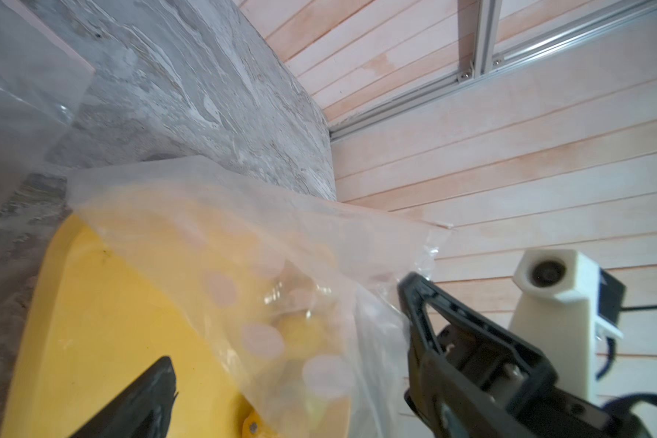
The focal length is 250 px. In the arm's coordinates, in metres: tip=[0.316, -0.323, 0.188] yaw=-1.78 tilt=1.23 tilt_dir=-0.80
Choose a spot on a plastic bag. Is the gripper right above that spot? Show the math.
Plastic bag: pixel (19, 76)
Spot straight below the gripper: (99, 354)
Error right in the picture ~ -0.094 m
Error up in the picture ~ 0.161 m
Picture right, in the arm's axes = (cos(yaw), sin(yaw)) = (cos(-1.78), sin(-1.78)) = (-0.208, -0.978)
Picture up, in the arm's axes = (-sin(yaw), cos(yaw)) = (0.978, -0.208)
Move = error right * picture right + error up * picture up = -0.094 * (-0.208, -0.978) + 0.161 * (0.978, -0.208) = (0.177, 0.058) m
New position = tip + move = (0.316, -0.323) + (0.177, 0.058) = (0.493, -0.265) m
Distance to move = sqrt(0.177**2 + 0.058**2) = 0.186 m
Lined up (within 0.02 m)? 0.186 >= 0.02, so no
